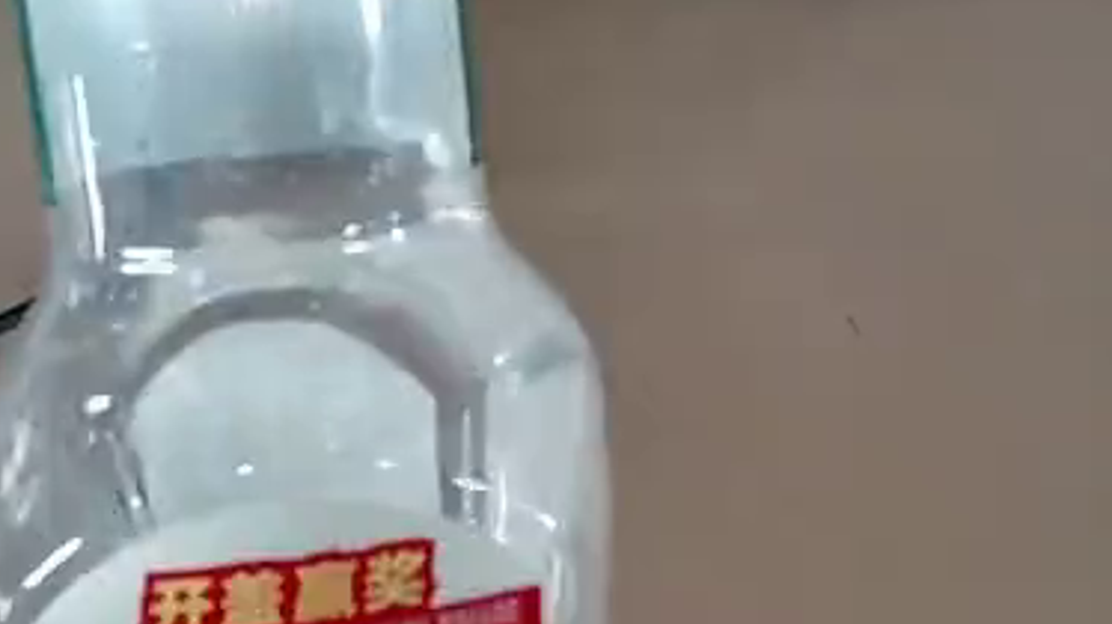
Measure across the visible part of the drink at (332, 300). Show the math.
Physical size ≈ 5.0 cm
Edges: (40, 300), (560, 300)
Size in the image = 560 - 40 = 520 px
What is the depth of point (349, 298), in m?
0.10
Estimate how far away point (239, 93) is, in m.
0.10
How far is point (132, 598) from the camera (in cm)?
9.2
